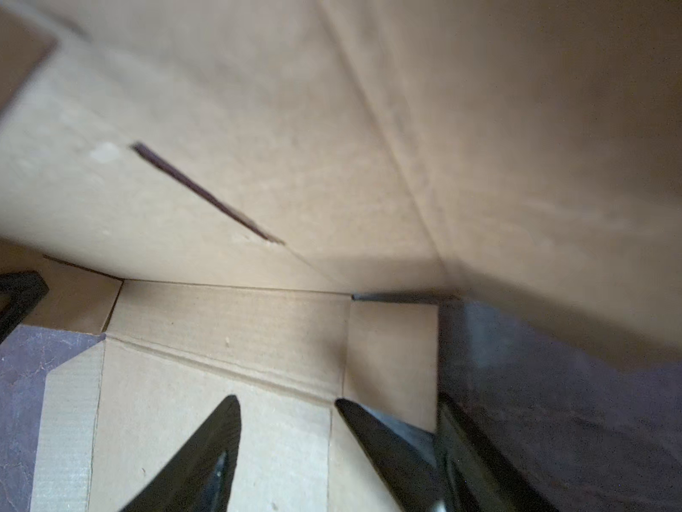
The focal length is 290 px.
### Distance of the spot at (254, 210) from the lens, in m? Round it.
Around 0.06 meters.

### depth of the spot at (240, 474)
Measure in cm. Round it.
It's roughly 13 centimeters from the lens.

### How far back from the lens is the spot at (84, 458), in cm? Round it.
Approximately 20 centimeters.

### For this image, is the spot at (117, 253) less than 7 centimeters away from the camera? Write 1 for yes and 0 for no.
0

